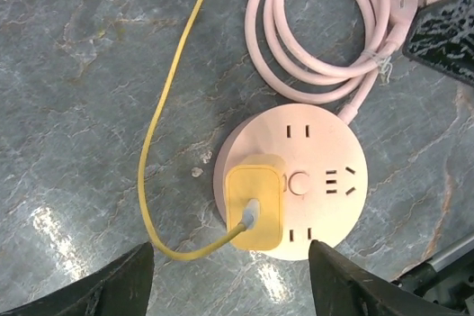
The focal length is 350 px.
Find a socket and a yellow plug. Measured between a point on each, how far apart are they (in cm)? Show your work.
Socket: pixel (317, 146), depth ≈ 22.5 cm
Yellow plug: pixel (256, 179), depth ≈ 16.4 cm
Difference in the image plane ≈ 5.0 cm
Depth difference = 22.5 − 16.4 = 6.1 cm
Distance = √(difference in the image plane² + depth difference²) = √(5.0² + 6.1²) = 7.9 cm
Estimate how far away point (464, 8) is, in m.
0.086
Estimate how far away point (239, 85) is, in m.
0.237
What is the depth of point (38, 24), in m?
0.204
